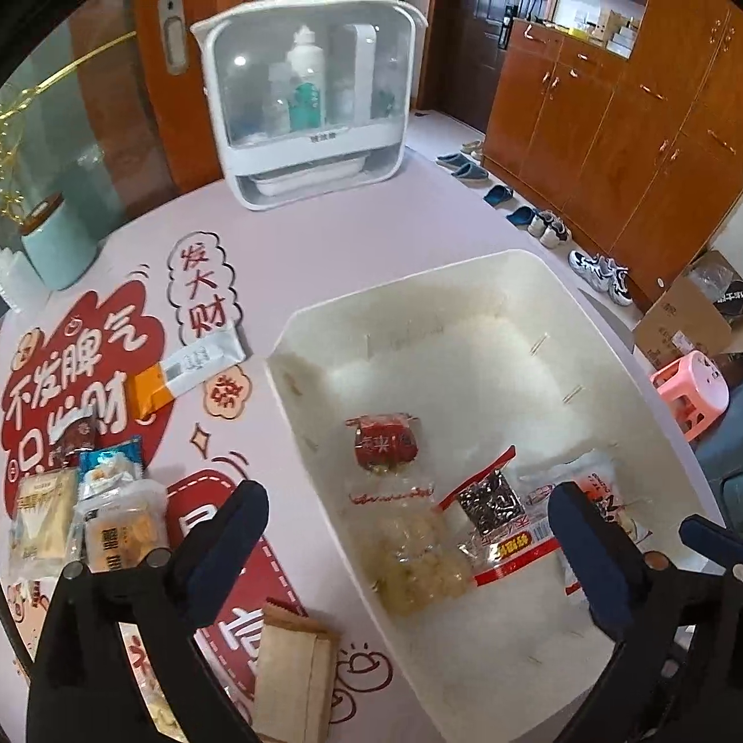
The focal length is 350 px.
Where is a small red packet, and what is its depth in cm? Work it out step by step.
Pixel: (386, 443)
Opposite edges: (354, 445), (416, 441)
Span in the image = √((416 - 354)² + (445 - 441)²) = 62 px
Physical span ≈ 4.6 cm
Depth = focal length × physical span / span in the image = 350 × 4.6 / 62 = 26.0 cm
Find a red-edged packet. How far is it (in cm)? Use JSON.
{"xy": [492, 515], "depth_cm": 23.9}
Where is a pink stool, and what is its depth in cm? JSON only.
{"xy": [692, 395], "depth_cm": 92.3}
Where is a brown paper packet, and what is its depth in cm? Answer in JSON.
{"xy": [297, 675], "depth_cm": 18.2}
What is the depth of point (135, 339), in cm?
30.7
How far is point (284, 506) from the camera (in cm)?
25.4
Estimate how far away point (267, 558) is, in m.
0.234
